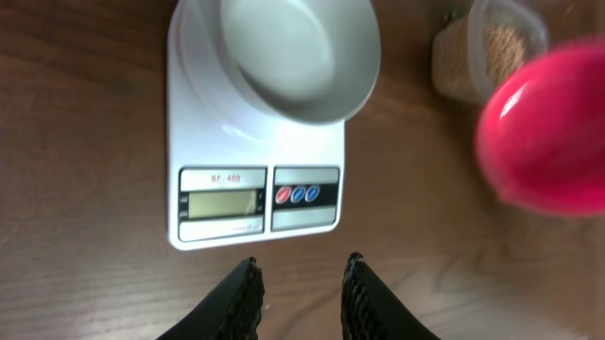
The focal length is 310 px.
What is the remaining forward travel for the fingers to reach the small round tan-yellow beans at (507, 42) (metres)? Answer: Approx. 0.352 metres.
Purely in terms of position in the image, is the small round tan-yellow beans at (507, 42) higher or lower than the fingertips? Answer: In the image, the small round tan-yellow beans at (507, 42) appears higher than the fingertips.
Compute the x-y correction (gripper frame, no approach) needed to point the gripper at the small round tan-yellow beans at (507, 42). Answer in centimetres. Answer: You'd move 25.9 centimetres right and 4.8 centimetres up.
